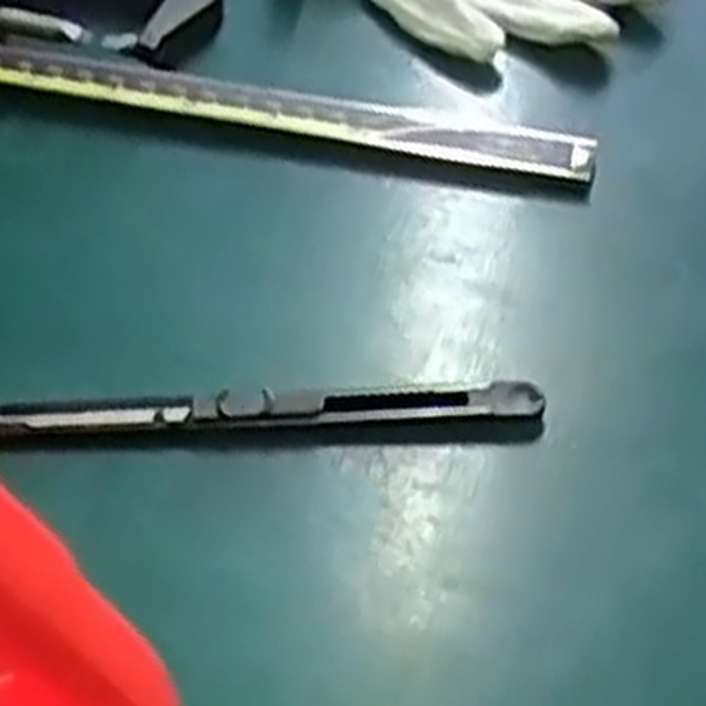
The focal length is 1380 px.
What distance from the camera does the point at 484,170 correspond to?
1.311ft

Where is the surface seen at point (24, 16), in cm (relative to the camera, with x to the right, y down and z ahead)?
(-10.0, -10.2, 43.1)

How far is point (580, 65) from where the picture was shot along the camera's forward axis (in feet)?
1.415

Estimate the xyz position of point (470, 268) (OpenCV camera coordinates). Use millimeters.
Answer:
(33, -23, 383)

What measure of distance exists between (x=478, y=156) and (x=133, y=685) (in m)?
0.197

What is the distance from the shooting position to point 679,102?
440 mm

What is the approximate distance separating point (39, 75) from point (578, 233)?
16.9 cm

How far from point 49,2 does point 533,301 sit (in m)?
0.187

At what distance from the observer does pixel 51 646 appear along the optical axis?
251mm

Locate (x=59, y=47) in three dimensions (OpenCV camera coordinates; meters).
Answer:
(-0.089, -0.092, 0.427)

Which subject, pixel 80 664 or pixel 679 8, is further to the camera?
pixel 679 8

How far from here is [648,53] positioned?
437mm

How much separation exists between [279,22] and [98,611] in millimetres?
256

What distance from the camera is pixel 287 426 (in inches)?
13.47

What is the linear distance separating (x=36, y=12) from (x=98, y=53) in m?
0.028

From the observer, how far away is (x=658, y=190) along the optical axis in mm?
403

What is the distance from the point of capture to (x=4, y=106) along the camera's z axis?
0.423m

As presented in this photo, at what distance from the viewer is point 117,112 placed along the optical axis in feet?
1.372

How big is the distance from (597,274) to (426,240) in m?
0.051
